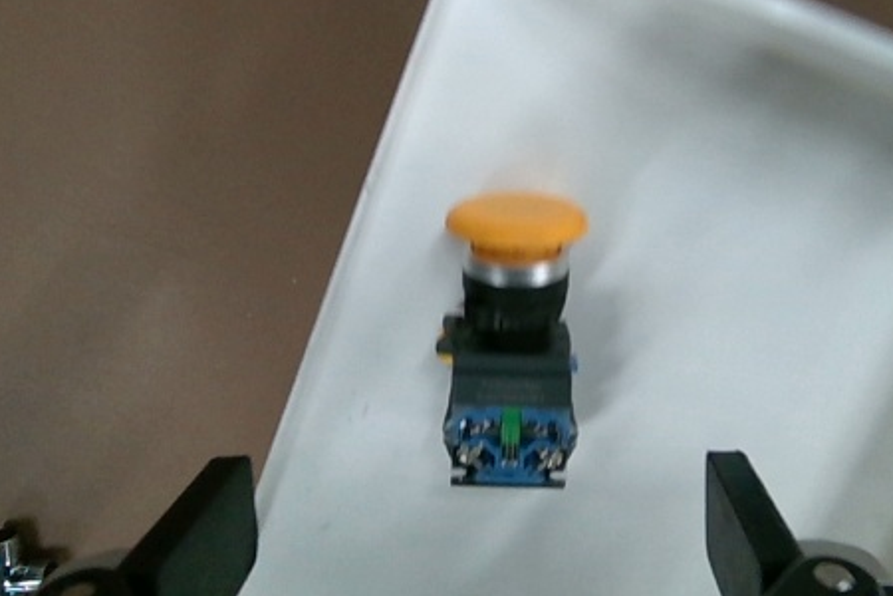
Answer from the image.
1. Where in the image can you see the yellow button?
(510, 344)
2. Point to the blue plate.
blue plate not found
